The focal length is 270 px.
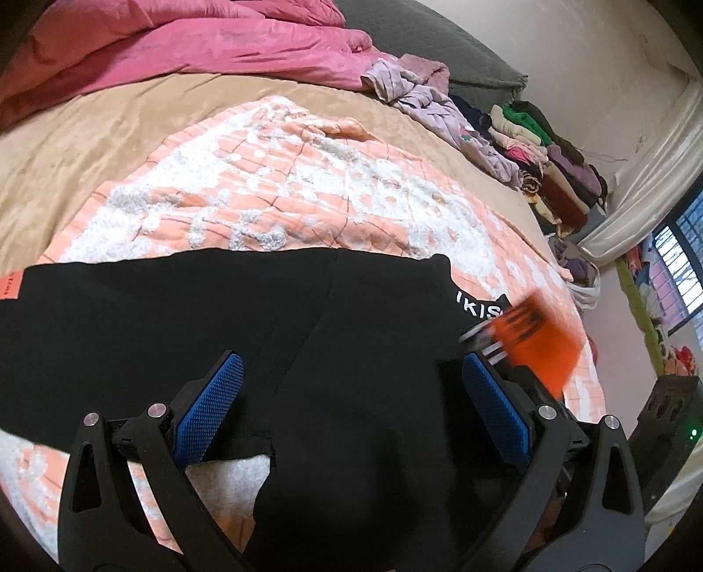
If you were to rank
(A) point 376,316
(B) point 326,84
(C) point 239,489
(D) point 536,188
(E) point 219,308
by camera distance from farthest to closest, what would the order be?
(D) point 536,188, (B) point 326,84, (A) point 376,316, (E) point 219,308, (C) point 239,489

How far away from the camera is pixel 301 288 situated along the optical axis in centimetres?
19.9

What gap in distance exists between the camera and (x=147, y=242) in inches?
6.51

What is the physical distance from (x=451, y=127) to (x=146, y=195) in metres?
0.88

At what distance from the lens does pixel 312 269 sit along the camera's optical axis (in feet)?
0.70

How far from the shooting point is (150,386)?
0.12 meters

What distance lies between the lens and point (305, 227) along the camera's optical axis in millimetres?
235

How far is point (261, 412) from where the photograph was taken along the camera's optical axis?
0.14 meters

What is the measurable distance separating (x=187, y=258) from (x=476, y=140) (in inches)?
38.49

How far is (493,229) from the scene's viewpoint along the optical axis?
0.51 meters

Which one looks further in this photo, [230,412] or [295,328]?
[295,328]

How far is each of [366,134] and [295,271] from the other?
1.155 feet

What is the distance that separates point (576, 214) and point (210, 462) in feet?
6.89

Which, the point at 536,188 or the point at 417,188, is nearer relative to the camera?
the point at 417,188

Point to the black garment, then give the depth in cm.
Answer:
(176, 317), 14.5 cm

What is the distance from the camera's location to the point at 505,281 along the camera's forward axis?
1.312ft

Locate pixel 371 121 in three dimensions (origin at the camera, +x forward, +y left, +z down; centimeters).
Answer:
(55.3, -4.7, -37.0)

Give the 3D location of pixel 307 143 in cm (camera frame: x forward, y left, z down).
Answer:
(34.2, 6.0, -19.3)
